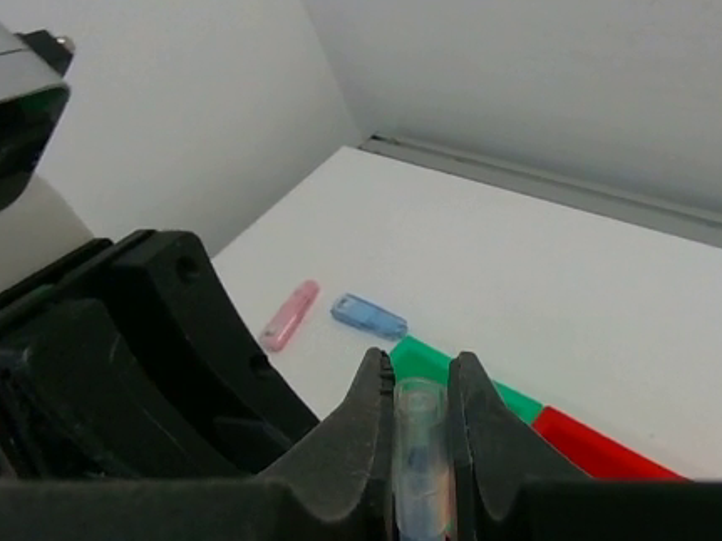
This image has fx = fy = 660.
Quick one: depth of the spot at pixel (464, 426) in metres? 0.10
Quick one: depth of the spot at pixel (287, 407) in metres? 0.18
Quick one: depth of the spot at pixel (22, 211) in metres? 0.17
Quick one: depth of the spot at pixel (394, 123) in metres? 0.90
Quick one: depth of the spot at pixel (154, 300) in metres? 0.16
